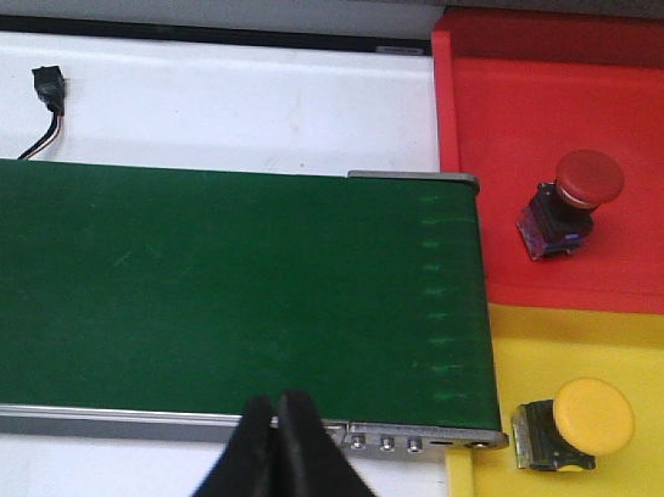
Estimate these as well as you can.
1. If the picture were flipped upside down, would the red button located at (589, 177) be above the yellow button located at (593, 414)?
No
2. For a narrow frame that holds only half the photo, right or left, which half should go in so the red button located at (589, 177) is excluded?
Left
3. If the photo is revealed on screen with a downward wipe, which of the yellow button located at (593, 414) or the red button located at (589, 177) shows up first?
The red button
